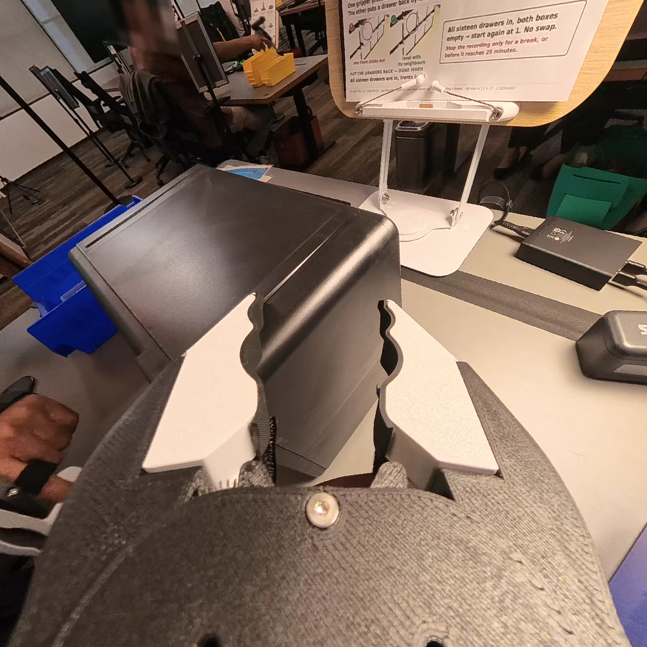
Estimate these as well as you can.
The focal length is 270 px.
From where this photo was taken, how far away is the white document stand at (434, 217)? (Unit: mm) 458 millimeters.
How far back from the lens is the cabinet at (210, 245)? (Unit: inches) 7.9 inches.
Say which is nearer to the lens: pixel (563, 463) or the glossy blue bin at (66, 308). Pixel (563, 463).
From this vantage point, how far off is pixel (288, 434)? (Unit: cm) 17.9 centimeters.
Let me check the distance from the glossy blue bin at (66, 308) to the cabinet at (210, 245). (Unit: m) 0.401 meters.
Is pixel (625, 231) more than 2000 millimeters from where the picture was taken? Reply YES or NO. NO.
